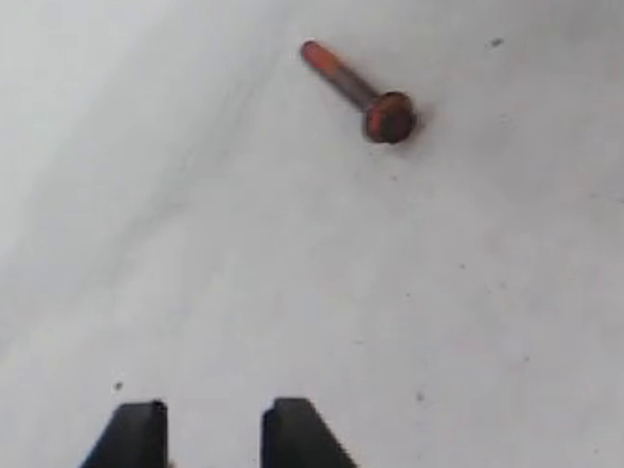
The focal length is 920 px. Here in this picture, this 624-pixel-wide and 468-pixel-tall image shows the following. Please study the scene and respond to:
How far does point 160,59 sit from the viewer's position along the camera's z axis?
0.475m

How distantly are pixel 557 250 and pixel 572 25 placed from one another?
0.264 feet

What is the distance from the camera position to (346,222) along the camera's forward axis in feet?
1.185

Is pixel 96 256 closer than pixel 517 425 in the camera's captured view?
No

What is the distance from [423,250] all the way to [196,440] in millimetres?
122

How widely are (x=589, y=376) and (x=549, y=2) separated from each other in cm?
13.3

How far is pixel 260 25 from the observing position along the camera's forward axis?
17.00 inches

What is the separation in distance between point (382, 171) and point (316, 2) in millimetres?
99

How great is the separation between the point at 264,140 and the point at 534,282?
0.147m

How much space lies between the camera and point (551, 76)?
32.6cm

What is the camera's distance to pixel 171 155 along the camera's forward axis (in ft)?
1.451

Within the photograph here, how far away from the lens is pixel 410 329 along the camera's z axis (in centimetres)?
32.8

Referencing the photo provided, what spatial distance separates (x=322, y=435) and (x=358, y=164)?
0.263 metres

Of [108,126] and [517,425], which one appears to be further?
[108,126]

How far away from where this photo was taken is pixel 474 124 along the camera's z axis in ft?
1.113

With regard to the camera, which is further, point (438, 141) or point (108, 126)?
point (108, 126)

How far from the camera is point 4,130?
1.819 feet

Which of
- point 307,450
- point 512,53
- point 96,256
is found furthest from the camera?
point 96,256

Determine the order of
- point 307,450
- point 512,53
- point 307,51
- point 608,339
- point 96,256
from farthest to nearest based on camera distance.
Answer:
point 96,256
point 307,51
point 512,53
point 608,339
point 307,450

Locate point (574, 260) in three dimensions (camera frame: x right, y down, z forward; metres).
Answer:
(0.081, 0.008, 0.300)

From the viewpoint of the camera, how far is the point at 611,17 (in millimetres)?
319

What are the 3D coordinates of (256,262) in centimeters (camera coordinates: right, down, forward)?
(-2.3, 1.2, 38.4)

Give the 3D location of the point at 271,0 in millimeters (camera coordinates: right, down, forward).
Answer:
(-19, -109, 433)
